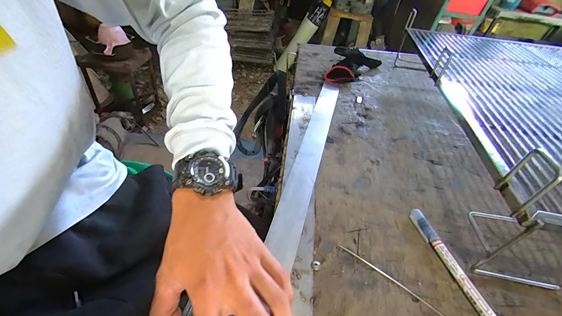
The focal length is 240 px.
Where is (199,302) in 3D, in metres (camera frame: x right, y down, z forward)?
(-0.063, 0.112, 0.189)

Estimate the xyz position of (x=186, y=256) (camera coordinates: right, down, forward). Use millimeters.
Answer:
(-79, 83, 204)

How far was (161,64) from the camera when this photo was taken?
291mm

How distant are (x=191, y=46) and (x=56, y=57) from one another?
11.8cm

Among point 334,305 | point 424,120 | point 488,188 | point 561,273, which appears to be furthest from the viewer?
point 424,120

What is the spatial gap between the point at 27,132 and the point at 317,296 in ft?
0.98

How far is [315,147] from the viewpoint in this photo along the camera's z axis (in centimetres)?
41.8

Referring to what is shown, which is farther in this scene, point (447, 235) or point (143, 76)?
point (143, 76)

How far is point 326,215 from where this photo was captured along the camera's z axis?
32.2 cm

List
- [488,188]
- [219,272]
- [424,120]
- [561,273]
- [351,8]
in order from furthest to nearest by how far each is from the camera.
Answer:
[351,8] → [424,120] → [488,188] → [561,273] → [219,272]

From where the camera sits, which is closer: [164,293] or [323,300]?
[164,293]

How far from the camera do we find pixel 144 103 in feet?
5.84

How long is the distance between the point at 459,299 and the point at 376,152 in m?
0.23

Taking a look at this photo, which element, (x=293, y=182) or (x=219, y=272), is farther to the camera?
(x=293, y=182)

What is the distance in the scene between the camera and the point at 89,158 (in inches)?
13.40

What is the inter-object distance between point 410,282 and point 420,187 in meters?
0.16

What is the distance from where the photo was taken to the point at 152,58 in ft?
5.72

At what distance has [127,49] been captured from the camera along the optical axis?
146.5 centimetres

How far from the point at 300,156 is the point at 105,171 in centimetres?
28.5

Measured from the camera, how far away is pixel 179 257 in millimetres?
206

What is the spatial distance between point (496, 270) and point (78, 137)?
49.1 centimetres

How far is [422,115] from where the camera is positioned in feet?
1.74

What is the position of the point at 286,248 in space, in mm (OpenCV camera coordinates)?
(6, 106, 284)
